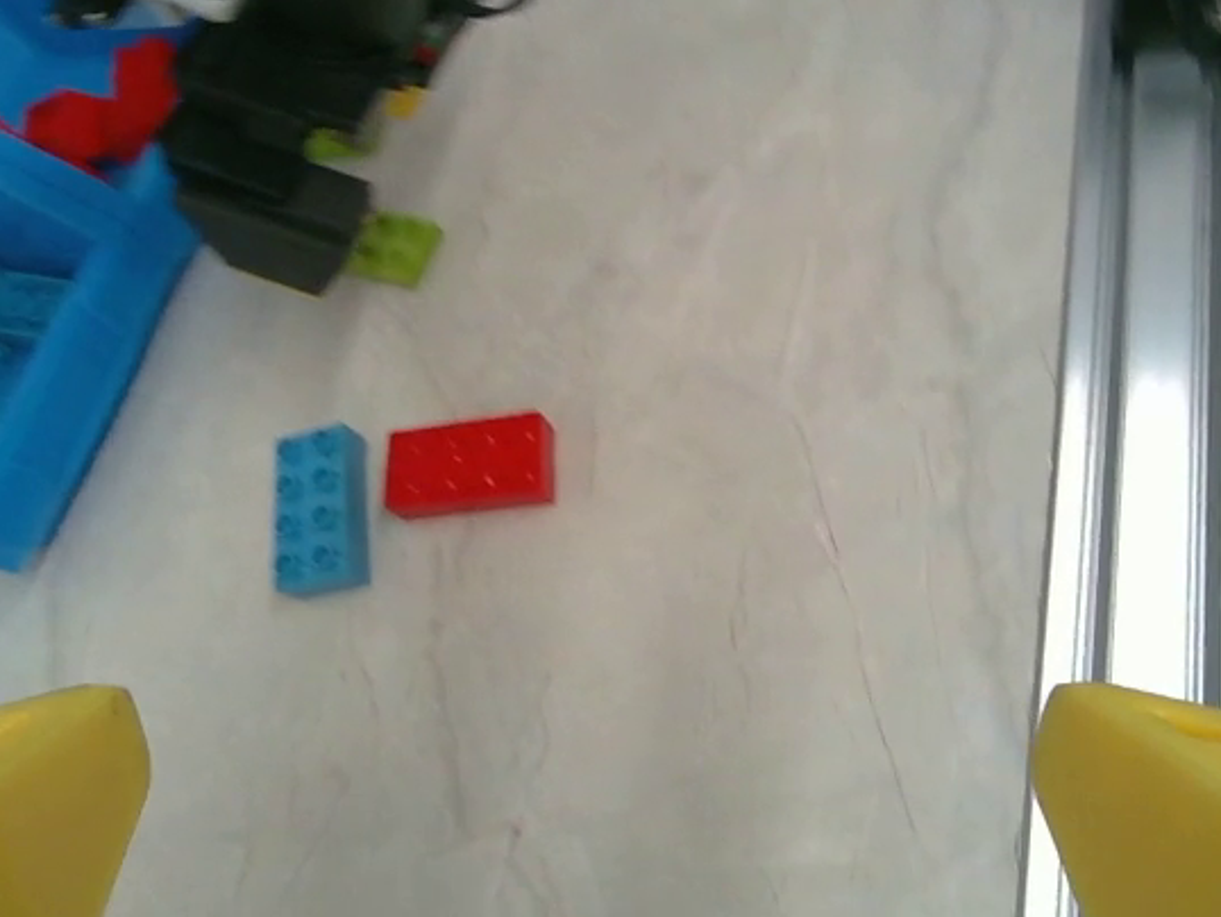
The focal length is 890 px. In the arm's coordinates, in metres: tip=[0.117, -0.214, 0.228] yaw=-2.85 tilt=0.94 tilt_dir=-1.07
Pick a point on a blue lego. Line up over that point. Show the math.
Blue lego: pixel (21, 303)
Spot straight below the gripper: (778, 798)
Offset right in the image ≈ -0.339 m
Offset up in the image ≈ 0.227 m
Image right, in the arm's axes = (cos(yaw), sin(yaw)) = (cos(-2.85), sin(-2.85)) = (-0.958, -0.287)
Image up, in the arm's axes = (-sin(yaw), cos(yaw)) = (0.287, -0.958)
Move = offset right × image right + offset up × image up = -0.339 × (-0.958, -0.287) + 0.227 × (0.287, -0.958) = (0.390, -0.120) m
Target = tip + move = (0.117, -0.214) + (0.390, -0.120) = (0.507, -0.334) m
Length of the move = √(0.390² + (-0.120)²) = 0.408 m
Lined up before moving (within 0.02 m)? 0.408 ≥ 0.02, so no
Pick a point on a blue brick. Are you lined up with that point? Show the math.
Blue brick: pixel (318, 545)
Spot straight below the gripper: (778, 798)
Offset right in the image ≈ -0.159 m
Offset up in the image ≈ 0.089 m
Image right, in the arm's axes = (cos(yaw), sin(yaw)) = (cos(-2.85), sin(-2.85)) = (-0.958, -0.287)
Image up, in the arm's axes = (-sin(yaw), cos(yaw)) = (0.287, -0.958)
Move = offset right × image right + offset up × image up = -0.159 × (-0.958, -0.287) + 0.089 × (0.287, -0.958) = (0.178, -0.040) m
Target = tip + move = (0.117, -0.214) + (0.178, -0.040) = (0.295, -0.254) m
Length of the move = √(0.178² + (-0.040)²) = 0.182 m
Lined up (within 0.02 m)? 0.182 ≥ 0.02, so no
